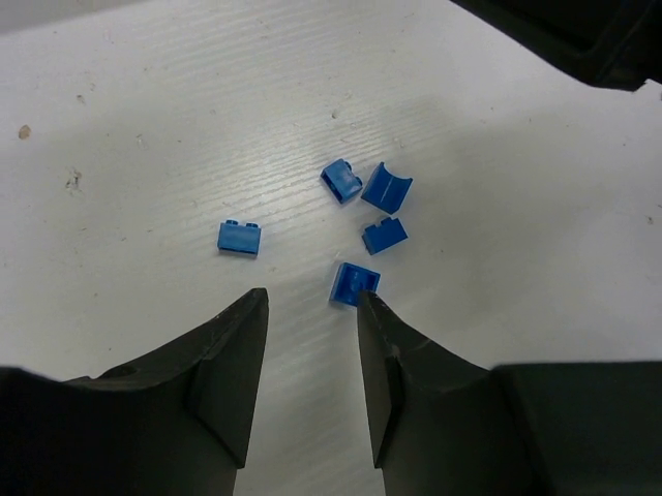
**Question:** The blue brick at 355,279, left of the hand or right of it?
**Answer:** Pretty sure it's right.

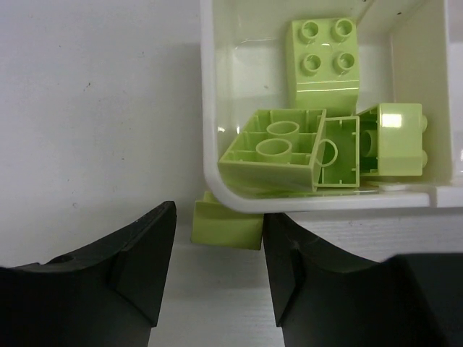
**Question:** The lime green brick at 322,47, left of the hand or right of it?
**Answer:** Pretty sure it's right.

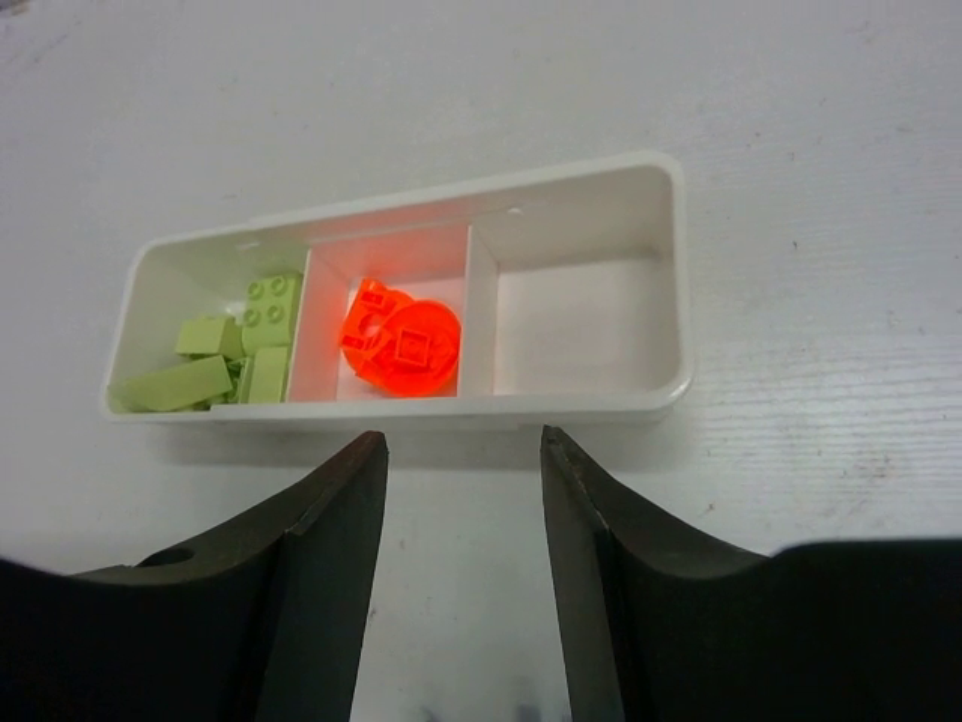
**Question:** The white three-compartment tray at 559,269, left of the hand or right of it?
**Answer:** Pretty sure it's right.

